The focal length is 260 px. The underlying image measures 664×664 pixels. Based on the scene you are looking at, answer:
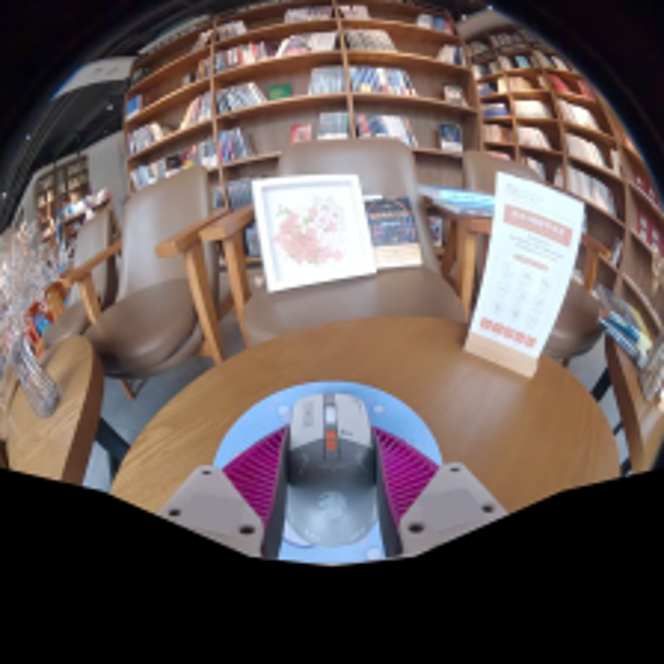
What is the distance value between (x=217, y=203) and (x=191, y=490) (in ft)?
6.485

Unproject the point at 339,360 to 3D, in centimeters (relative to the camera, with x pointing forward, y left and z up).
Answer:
(30.4, -0.8, -3.4)

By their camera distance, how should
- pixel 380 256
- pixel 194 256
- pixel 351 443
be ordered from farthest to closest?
pixel 380 256
pixel 194 256
pixel 351 443

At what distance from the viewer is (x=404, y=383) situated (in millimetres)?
268

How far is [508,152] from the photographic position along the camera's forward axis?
1.942 meters

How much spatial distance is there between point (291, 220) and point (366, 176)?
1.022 feet

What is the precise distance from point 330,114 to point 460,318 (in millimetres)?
1472

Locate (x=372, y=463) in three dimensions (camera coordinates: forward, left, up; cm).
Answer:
(13.3, -2.3, -7.6)

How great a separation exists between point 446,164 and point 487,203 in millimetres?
1524

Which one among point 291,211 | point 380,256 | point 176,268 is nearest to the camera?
point 291,211

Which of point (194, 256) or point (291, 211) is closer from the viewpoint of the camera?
point (194, 256)

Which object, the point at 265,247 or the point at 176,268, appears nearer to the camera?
the point at 265,247

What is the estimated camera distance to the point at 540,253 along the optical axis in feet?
0.616

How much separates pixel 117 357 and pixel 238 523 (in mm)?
664

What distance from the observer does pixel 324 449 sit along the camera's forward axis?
13.0cm

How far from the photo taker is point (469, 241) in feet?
1.738

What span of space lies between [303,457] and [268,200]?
2.023 feet

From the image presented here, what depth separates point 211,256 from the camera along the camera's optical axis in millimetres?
746

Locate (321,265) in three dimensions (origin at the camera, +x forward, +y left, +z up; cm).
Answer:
(64.9, 2.7, 16.8)

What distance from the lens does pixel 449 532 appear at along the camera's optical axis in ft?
0.182

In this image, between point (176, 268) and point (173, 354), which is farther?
point (176, 268)

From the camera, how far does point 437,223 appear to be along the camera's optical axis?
1.689m

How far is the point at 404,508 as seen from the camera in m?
0.077
